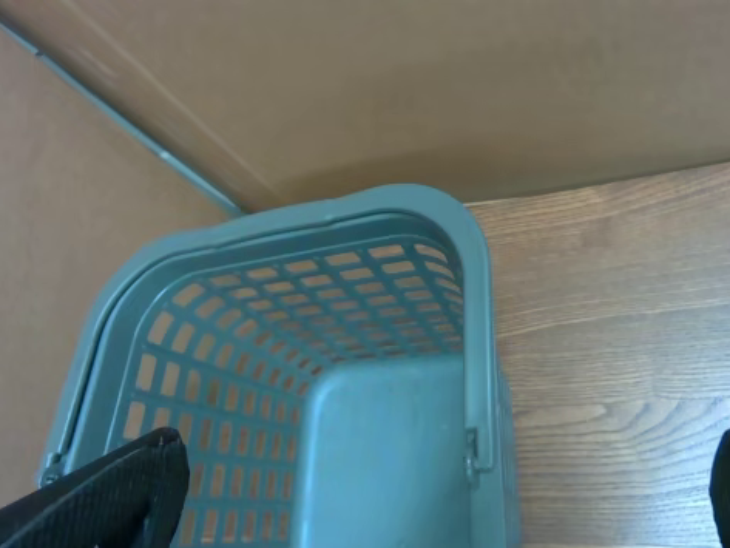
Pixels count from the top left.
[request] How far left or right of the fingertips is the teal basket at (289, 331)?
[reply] 5.8 inches to the left.
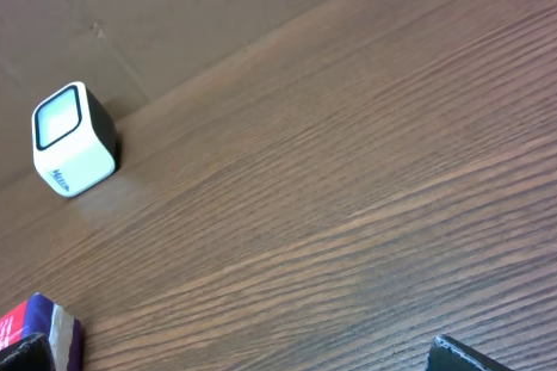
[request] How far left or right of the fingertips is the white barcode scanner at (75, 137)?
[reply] 7.6 inches to the left.
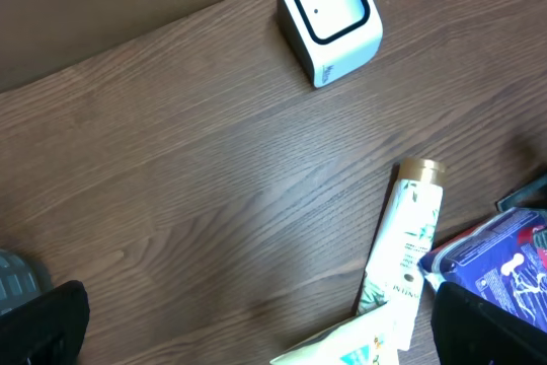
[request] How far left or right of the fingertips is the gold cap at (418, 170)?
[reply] 7.0 inches to the right.
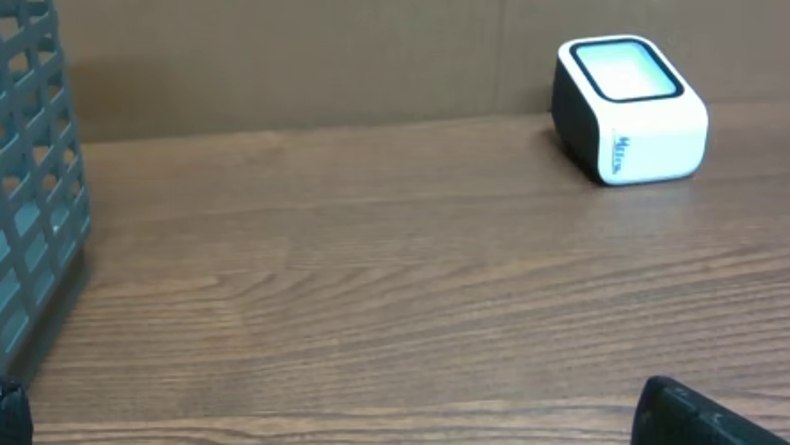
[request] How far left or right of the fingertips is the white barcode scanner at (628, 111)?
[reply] 9.5 inches to the right.
